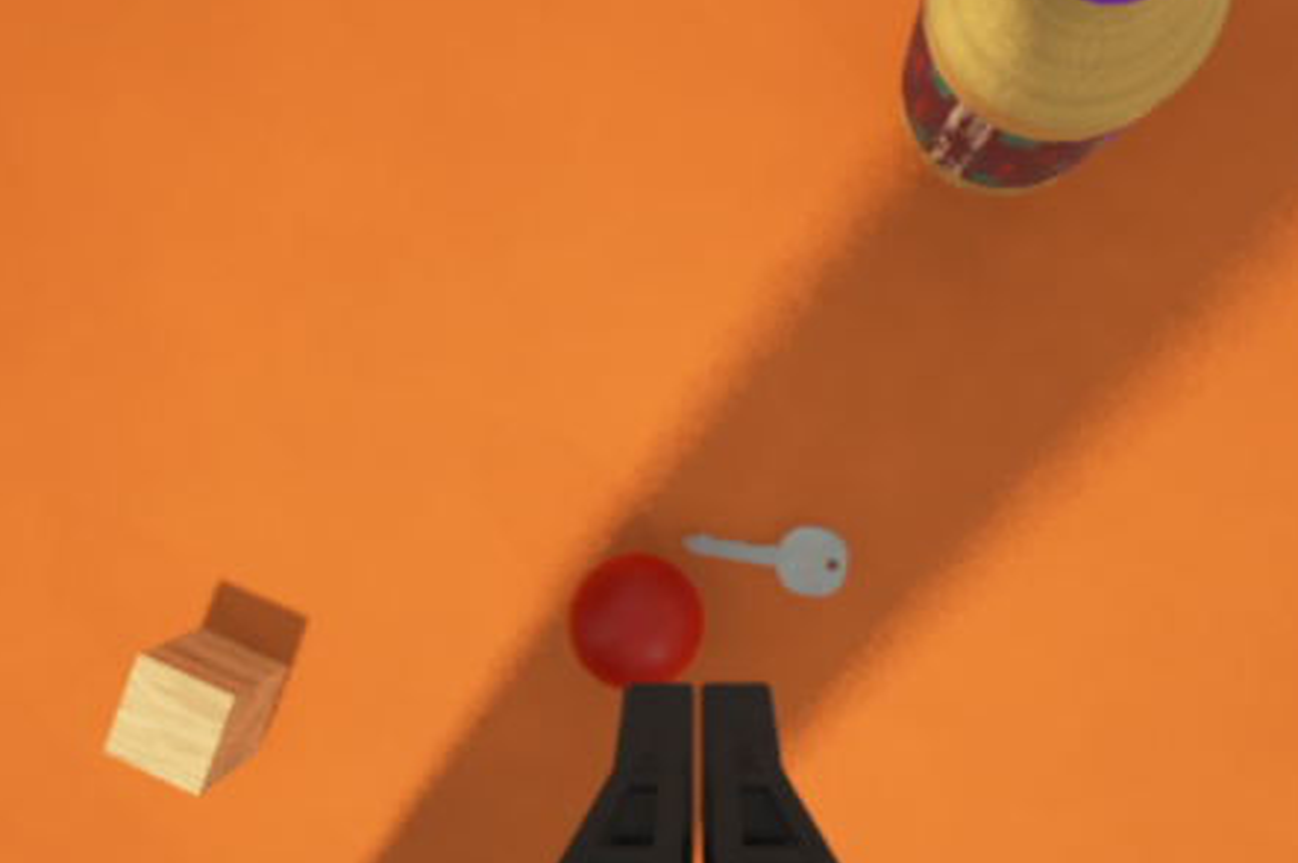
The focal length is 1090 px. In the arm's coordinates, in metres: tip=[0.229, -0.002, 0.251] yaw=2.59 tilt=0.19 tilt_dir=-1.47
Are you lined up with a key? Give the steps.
Key: at (791, 556)
Going straight down, the gripper lands at: (771, 506)
Gap right in the image: about 0.007 m
Gap up in the image: about -0.016 m
Image right, in the arm's axes = (cos(yaw), sin(yaw)) = (cos(2.59), sin(2.59)) = (-0.852, 0.524)
Image up, in the arm's axes = (-sin(yaw), cos(yaw)) = (-0.524, -0.852)
Move = gap right * image right + gap up * image up = 0.007 * (-0.852, 0.524) + (-0.016) * (-0.524, -0.852) = (0.002, 0.017) m
New position = tip + move = (0.229, -0.002) + (0.002, 0.017) = (0.231, 0.015) m
Distance to move = sqrt(0.002^2 + 0.017^2) = 0.017 m
Lined up (within 0.02 m)? 0.017 < 0.02, so yes
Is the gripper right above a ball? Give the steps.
Ball: at (635, 620)
Going straight down, the gripper lands at: (771, 506)
Gap right in the image: about -0.038 m
Gap up in the image: about -0.028 m
Image right, in the arm's axes = (cos(yaw), sin(yaw)) = (cos(2.59), sin(2.59)) = (-0.852, 0.524)
Image up, in the arm's axes = (-sin(yaw), cos(yaw)) = (-0.524, -0.852)
Move = gap right * image right + gap up * image up = -0.038 * (-0.852, 0.524) + (-0.028) * (-0.524, -0.852) = (0.047, 0.004) m
New position = tip + move = (0.229, -0.002) + (0.047, 0.004) = (0.276, 0.002) m
Distance to move = sqrt(0.047^2 + 0.004^2) = 0.047 m
Lined up (within 0.02 m)? 0.047 >= 0.02, so no
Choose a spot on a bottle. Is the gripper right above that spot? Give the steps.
Bottle: at (1064, 1)
Going straight down, the gripper lands at: (771, 506)
Gap right in the image: about 0.064 m
Gap up in the image: about 0.119 m
Image right, in the arm's axes = (cos(yaw), sin(yaw)) = (cos(2.59), sin(2.59)) = (-0.852, 0.524)
Image up, in the arm's axes = (-sin(yaw), cos(yaw)) = (-0.524, -0.852)
Move = gap right * image right + gap up * image up = 0.064 * (-0.852, 0.524) + 0.119 * (-0.524, -0.852) = (-0.117, -0.068) m
New position = tip + move = (0.229, -0.002) + (-0.117, -0.068) = (0.112, -0.070) m
Distance to move = sqrt((-0.117)^2 + (-0.068)^2) = 0.135 m
Lined up (within 0.02 m)? 0.135 >= 0.02, so no
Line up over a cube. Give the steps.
Cube: at (195, 708)
Going straight down, the gripper lands at: (771, 506)
Gap right in the image: about -0.182 m
Gap up in the image: about -0.063 m
Image right, in the arm's axes = (cos(yaw), sin(yaw)) = (cos(2.59), sin(2.59)) = (-0.852, 0.524)
Image up, in the arm's axes = (-sin(yaw), cos(yaw)) = (-0.524, -0.852)
Move = gap right * image right + gap up * image up = -0.182 * (-0.852, 0.524) + (-0.063) * (-0.524, -0.852) = (0.188, -0.042) m
New position = tip + move = (0.229, -0.002) + (0.188, -0.042) = (0.417, -0.044) m
Distance to move = sqrt(0.188^2 + (-0.042)^2) = 0.193 m
Lined up before the move (within 0.02 m)? 0.193 >= 0.02, so no
